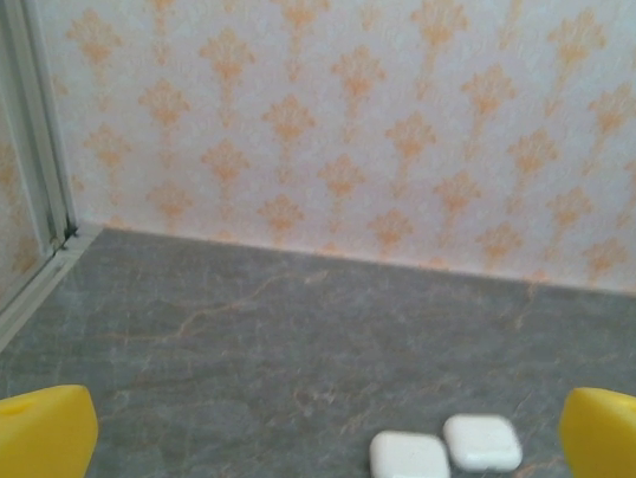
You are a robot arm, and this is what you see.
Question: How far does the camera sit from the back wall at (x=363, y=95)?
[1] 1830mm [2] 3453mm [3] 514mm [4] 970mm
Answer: 3

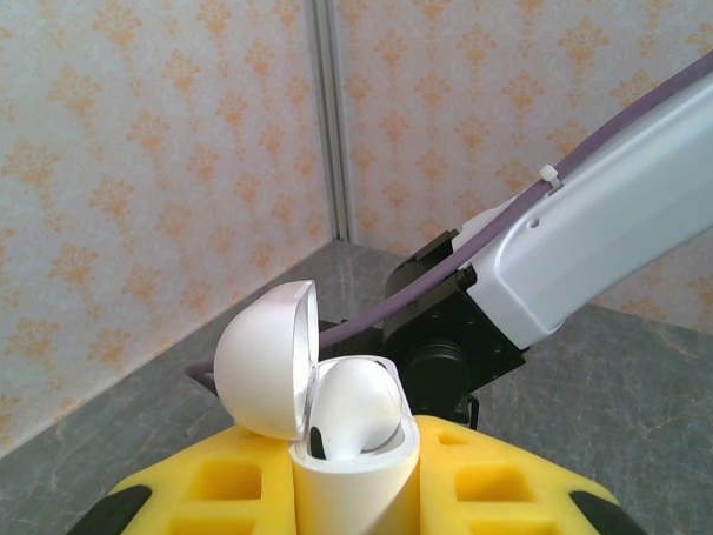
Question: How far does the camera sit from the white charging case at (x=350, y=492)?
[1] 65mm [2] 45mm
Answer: 1

